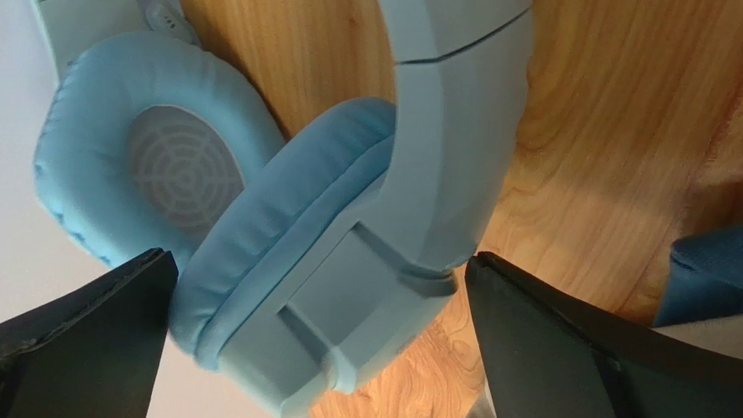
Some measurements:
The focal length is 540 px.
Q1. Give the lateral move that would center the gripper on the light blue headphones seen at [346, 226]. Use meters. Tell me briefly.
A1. Something like 0.006 m to the right.

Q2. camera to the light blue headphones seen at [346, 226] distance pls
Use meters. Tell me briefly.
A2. About 0.113 m from the camera.

